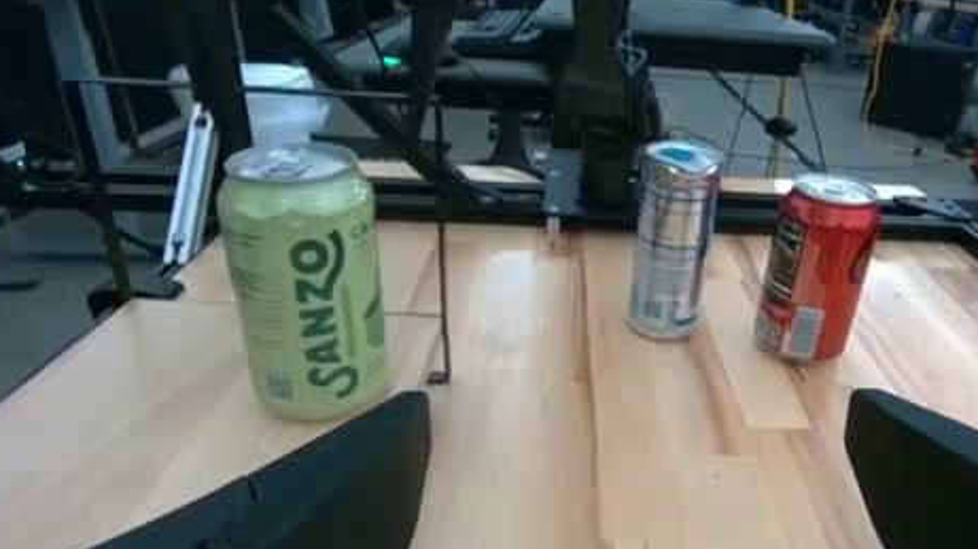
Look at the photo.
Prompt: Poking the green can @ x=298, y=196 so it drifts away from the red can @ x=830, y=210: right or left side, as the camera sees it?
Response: right

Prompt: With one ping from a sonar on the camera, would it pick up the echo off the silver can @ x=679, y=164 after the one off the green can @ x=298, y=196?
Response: yes

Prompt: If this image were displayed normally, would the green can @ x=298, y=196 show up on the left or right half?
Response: left

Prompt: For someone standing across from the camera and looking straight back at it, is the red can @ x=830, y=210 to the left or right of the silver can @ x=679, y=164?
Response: left

